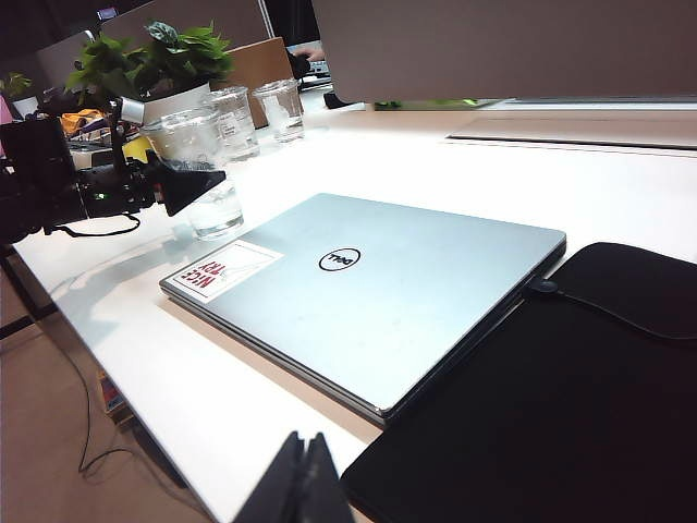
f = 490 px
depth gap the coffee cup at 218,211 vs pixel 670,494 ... 38.5 cm
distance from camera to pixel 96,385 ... 171.7 cm
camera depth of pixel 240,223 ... 63.7 cm
